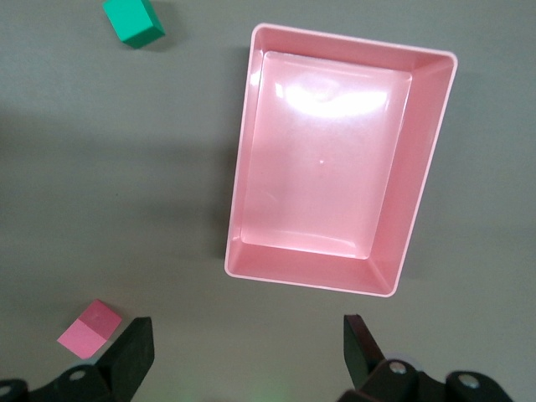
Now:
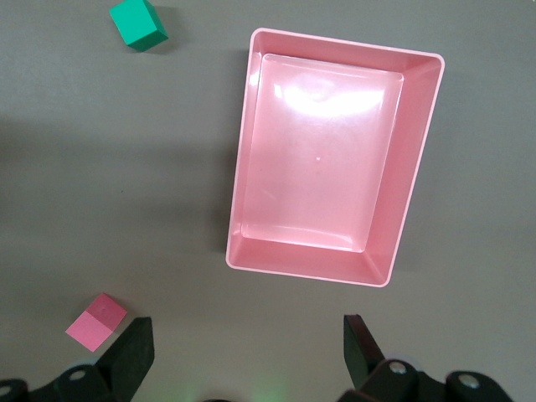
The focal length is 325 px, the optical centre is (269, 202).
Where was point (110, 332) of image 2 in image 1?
[103, 340]
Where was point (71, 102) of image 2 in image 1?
[64, 101]
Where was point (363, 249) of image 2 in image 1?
[367, 256]
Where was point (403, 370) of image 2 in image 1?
on the gripper
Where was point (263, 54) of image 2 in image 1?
[264, 52]
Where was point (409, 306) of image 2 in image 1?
[415, 315]
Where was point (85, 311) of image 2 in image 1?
[78, 319]
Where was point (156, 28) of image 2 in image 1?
[152, 23]
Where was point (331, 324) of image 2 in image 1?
[333, 333]
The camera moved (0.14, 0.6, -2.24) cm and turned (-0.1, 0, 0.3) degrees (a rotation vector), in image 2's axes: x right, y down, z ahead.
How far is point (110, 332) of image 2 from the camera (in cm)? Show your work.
In image 1: (103, 340)
Lens distortion: small
Corrected for the turn = (103, 340) rotated by (0.1, 0, -0.3) degrees = (104, 340)
Shift in y = 340 - 332 = 8 px, too small to triangulate
Estimated depth: about 55.0 cm
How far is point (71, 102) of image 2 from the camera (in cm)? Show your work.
In image 1: (64, 101)
Lens distortion: small
Corrected for the turn = (64, 101) rotated by (0.1, 0, -0.3) degrees = (63, 101)
Shift in x = 63 - 71 = -8 px, too small to triangulate
Estimated depth: about 50.8 cm
